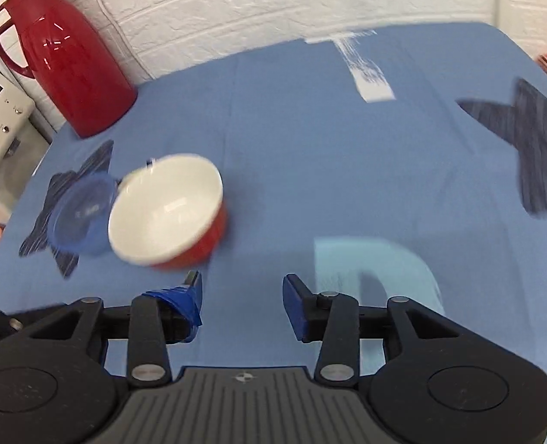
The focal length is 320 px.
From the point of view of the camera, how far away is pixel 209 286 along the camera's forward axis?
26.3 cm

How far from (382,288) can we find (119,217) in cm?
22.9

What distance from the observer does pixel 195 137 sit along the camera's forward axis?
1.259ft

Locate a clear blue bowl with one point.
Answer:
(84, 220)

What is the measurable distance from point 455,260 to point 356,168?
4.95 inches

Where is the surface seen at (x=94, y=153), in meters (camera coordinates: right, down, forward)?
(-0.279, -0.105, 0.440)

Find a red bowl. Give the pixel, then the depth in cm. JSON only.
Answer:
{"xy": [168, 211], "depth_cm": 30.0}

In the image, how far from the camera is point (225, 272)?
0.267m

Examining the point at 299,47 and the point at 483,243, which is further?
the point at 299,47

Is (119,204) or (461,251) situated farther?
(119,204)

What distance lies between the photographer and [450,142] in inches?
10.97

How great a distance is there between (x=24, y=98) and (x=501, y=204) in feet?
2.674

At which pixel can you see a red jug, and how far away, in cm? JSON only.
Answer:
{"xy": [67, 64], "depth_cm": 38.4}

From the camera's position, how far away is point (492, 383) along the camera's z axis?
0.047m

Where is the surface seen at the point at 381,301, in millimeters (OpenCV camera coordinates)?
(79, 58, 220)

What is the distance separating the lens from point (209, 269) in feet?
0.894

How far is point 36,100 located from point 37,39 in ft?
0.852

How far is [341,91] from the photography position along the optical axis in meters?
0.363

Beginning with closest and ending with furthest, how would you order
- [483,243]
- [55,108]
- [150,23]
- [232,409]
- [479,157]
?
[232,409] → [483,243] → [479,157] → [150,23] → [55,108]

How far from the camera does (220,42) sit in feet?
1.576

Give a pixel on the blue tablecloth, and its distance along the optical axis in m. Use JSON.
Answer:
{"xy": [332, 161], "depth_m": 0.304}
